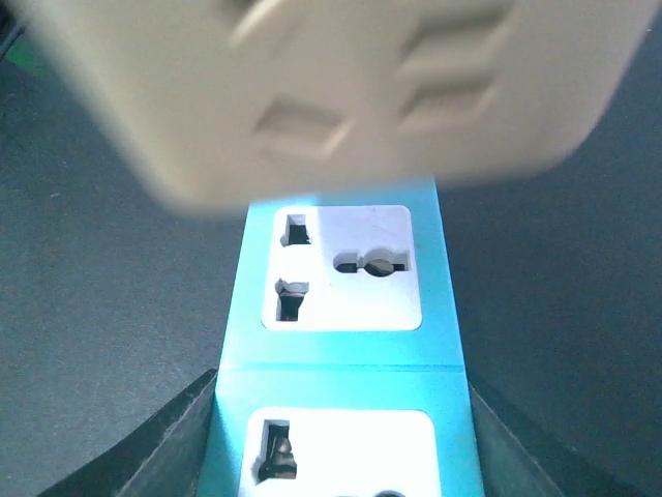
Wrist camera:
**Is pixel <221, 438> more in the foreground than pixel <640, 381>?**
yes

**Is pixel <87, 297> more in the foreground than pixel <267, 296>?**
no

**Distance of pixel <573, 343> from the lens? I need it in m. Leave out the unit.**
0.115

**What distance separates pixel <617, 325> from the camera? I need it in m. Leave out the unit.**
0.118

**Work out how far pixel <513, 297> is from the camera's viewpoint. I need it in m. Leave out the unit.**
0.123

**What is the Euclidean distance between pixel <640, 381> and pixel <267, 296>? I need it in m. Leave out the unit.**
0.101

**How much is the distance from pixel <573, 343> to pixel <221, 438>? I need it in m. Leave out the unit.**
0.098

